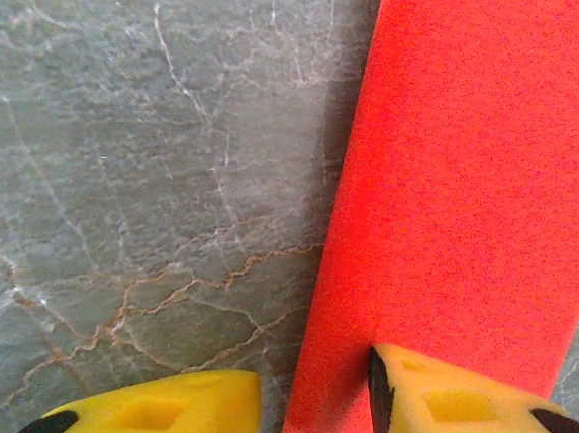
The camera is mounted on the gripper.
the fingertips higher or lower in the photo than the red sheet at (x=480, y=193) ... lower
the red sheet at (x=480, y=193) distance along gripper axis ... 17 millimeters
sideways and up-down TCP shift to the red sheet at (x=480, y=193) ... 41 millimeters right and 37 millimeters up
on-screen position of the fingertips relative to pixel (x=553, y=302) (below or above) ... below
